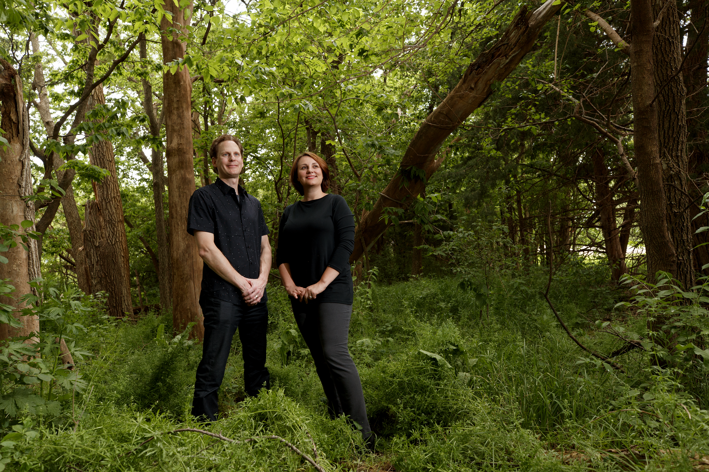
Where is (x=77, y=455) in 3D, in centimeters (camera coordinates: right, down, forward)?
(-113, 90, 177)

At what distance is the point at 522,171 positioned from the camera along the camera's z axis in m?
10.1

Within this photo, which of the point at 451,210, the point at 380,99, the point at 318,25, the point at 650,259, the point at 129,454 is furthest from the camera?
the point at 451,210

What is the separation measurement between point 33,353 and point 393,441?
2211 millimetres

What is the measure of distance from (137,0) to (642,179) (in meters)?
5.09

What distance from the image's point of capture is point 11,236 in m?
2.74

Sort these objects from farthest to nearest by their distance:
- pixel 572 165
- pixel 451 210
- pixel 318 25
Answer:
pixel 451 210, pixel 572 165, pixel 318 25

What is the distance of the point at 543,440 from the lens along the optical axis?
2.70 metres

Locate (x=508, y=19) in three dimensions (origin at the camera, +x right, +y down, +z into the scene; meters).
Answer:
(2.77, -3.91, 7.78)

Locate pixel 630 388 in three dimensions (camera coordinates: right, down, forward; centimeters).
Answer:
(188, 104, 294)

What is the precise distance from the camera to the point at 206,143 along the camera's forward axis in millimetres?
8078

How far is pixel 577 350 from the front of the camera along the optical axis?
12.8 feet

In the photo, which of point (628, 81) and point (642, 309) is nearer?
point (642, 309)

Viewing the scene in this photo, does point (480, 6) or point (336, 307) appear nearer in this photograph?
point (336, 307)

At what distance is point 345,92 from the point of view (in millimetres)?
6359

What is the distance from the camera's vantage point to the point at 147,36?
21.4 feet

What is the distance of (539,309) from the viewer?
5.82 m

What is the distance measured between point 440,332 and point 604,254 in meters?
8.83

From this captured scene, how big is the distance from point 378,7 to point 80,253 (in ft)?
34.2

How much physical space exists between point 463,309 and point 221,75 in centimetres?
446

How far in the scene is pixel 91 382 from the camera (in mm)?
2754

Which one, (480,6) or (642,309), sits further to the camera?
(480,6)

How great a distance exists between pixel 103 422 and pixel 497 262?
4.75 m
